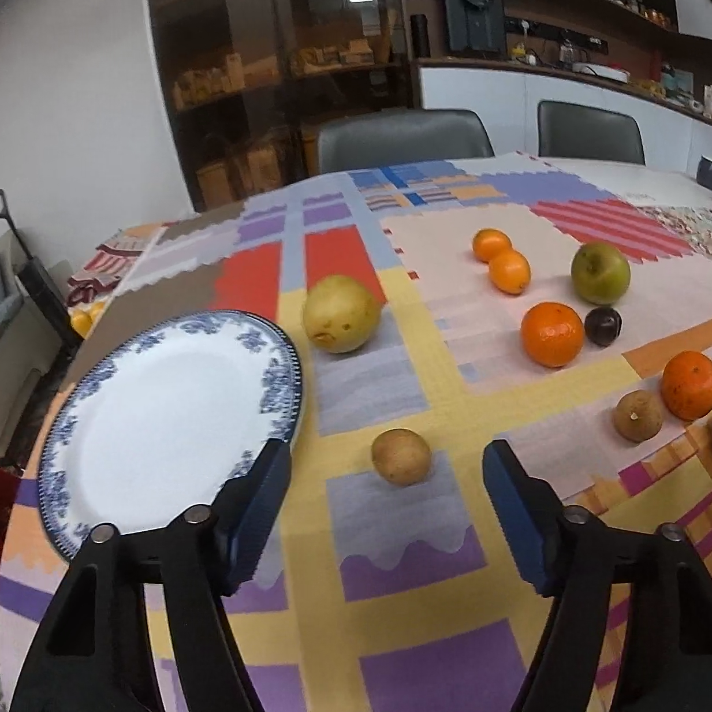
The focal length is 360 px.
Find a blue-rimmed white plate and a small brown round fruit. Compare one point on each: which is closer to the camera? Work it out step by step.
Blue-rimmed white plate: pixel (176, 413), depth: about 19.6 cm
Small brown round fruit: pixel (401, 455), depth: about 14.7 cm
Comparison: 14.7 < 19.6
Closer to the camera: small brown round fruit
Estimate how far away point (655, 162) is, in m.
1.147
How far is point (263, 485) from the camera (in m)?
0.088
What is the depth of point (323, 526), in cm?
14.4
